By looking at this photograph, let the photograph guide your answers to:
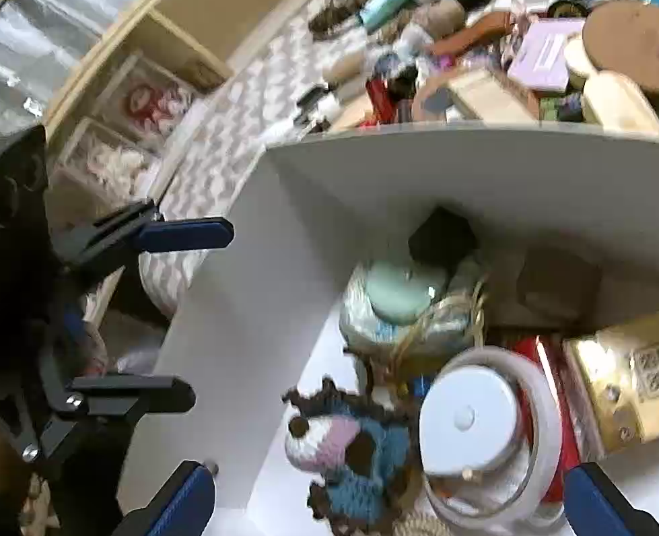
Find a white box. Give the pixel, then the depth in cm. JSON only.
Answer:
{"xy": [556, 166], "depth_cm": 13.3}

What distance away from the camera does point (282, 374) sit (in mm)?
304

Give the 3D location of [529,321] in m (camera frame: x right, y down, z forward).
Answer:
(0.104, 0.026, 0.198)

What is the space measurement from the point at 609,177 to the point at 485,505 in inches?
5.91

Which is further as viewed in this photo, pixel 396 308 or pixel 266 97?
pixel 266 97

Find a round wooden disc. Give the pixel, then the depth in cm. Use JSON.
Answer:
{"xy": [643, 44], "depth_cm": 19.9}

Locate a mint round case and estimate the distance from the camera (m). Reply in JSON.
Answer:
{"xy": [403, 297], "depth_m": 0.227}

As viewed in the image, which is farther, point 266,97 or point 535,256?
point 266,97

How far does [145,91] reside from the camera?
0.792 meters

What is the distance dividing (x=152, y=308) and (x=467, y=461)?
0.833m

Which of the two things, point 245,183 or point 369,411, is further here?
point 245,183

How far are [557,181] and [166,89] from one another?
87.6cm

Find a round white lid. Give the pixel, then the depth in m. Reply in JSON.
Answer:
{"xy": [474, 421], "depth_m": 0.171}

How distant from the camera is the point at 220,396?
272mm

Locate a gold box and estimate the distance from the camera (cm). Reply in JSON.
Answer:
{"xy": [656, 374], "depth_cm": 12.2}

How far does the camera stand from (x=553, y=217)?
0.542ft

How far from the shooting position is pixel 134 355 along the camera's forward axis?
0.801 meters

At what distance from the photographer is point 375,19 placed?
572mm

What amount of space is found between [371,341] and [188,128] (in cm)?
73.6

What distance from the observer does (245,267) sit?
27.1cm

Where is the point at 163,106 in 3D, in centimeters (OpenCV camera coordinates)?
(-36.5, -36.1, 80.8)

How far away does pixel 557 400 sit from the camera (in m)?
0.150
